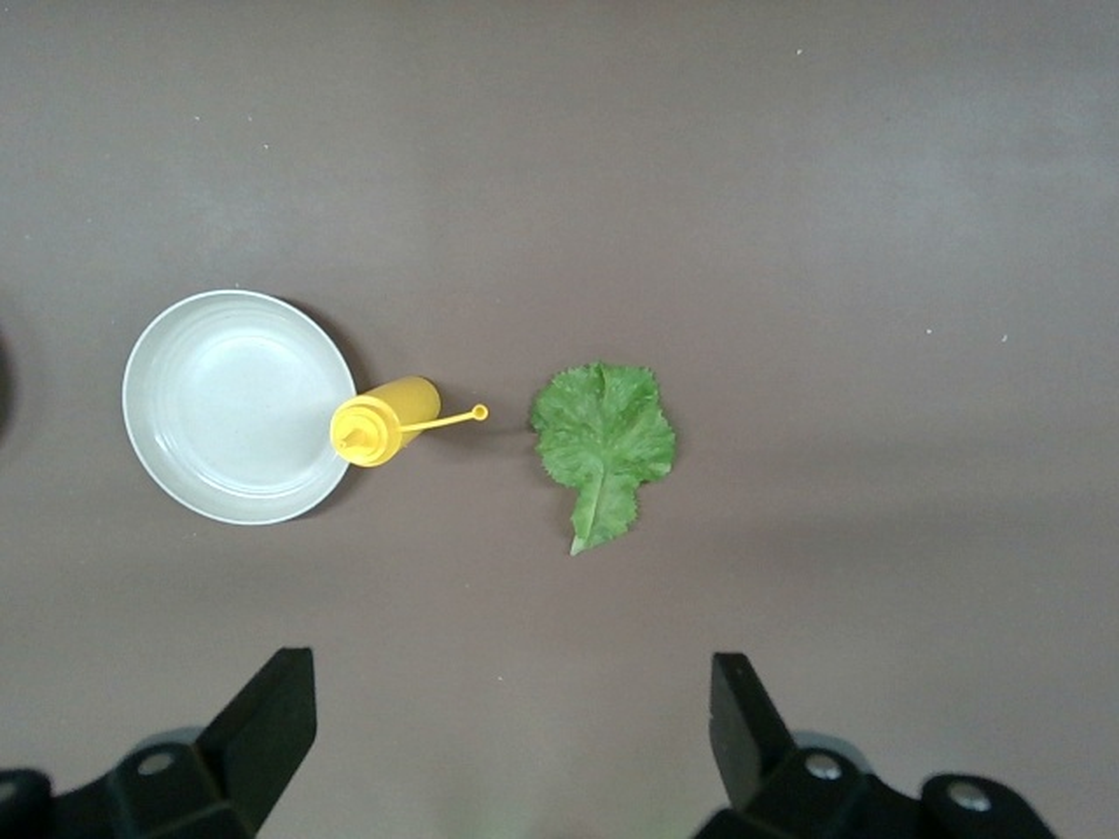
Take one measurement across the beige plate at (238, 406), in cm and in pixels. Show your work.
Actual size ≈ 19.9 cm
Edges: (223, 521), (250, 292)
Apparent size = √((250 − 223)² + (521 − 292)²) = 231 px
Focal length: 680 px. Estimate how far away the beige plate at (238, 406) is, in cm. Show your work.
Depth = focal length × actual size / apparent size = 680 × 19.9 / 231 = 58.6 cm
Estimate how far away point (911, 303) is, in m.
0.56
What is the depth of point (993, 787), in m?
0.10
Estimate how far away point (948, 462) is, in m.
0.59
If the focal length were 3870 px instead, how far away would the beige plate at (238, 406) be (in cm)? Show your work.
Depth = focal length × actual size / apparent size = 3870 × 19.9 / 231 = 333.4 cm
